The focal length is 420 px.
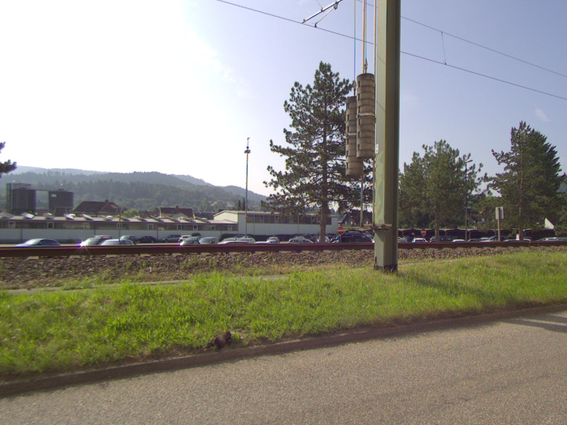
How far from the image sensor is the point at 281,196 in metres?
29.6

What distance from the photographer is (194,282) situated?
619 centimetres

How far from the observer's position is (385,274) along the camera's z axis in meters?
8.36

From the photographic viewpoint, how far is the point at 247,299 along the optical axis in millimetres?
6108

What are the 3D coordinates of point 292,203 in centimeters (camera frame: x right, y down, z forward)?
(64, -63, 2959)

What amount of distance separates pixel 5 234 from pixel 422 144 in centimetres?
7616

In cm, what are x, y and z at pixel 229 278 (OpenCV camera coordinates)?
(-84, 100, 660)

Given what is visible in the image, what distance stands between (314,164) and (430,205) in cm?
1088

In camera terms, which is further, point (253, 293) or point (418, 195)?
point (418, 195)

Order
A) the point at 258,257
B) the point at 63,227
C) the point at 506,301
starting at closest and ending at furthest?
the point at 506,301 < the point at 258,257 < the point at 63,227

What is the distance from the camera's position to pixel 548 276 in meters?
9.03

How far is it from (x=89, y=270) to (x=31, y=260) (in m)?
1.06

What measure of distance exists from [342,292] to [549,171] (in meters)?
41.3

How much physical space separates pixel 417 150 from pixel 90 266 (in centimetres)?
3138

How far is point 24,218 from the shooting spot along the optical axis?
79198 mm

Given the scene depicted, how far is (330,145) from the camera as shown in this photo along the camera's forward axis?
30.5 meters

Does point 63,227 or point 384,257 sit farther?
point 63,227

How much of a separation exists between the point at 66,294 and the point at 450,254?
9640mm

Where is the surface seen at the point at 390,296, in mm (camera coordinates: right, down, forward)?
(1783, 1340, 6819)

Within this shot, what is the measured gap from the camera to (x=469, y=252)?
1147cm

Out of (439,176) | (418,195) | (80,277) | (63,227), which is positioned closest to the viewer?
(80,277)

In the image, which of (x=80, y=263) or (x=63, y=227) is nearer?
(x=80, y=263)

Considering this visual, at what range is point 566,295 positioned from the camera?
809cm
